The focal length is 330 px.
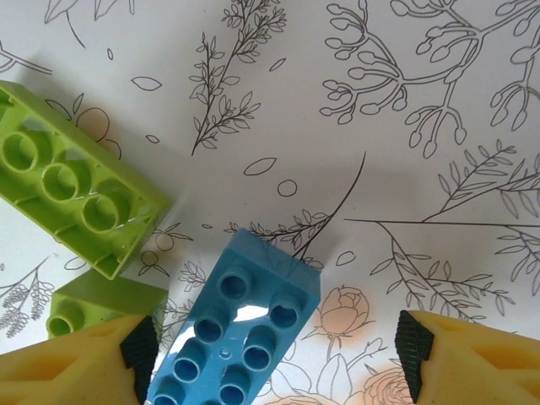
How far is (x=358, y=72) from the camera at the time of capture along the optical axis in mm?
97

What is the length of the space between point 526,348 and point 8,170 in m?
0.153

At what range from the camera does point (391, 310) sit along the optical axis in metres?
0.111

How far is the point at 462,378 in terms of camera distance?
0.063 meters

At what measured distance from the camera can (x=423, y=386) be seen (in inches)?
3.13

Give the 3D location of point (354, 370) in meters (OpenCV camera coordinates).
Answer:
(0.030, 0.061, 0.118)

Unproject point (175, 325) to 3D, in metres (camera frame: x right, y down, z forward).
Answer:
(-0.036, 0.046, 0.123)

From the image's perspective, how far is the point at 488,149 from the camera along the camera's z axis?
0.097m

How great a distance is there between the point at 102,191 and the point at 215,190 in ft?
0.119

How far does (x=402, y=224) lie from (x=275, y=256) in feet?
0.137

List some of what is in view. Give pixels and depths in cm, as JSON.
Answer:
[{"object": "lime neighbour", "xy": [76, 186], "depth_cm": 10.3}, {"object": "desk", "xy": [379, 127], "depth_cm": 10.0}, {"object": "blue brick", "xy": [244, 321], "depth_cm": 9.8}]

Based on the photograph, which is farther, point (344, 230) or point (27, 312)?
point (27, 312)

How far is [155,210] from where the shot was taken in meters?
0.099

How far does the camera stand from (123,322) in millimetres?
83

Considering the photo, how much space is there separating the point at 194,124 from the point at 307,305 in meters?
0.066

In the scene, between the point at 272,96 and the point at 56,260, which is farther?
the point at 56,260

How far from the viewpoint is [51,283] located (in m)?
0.126
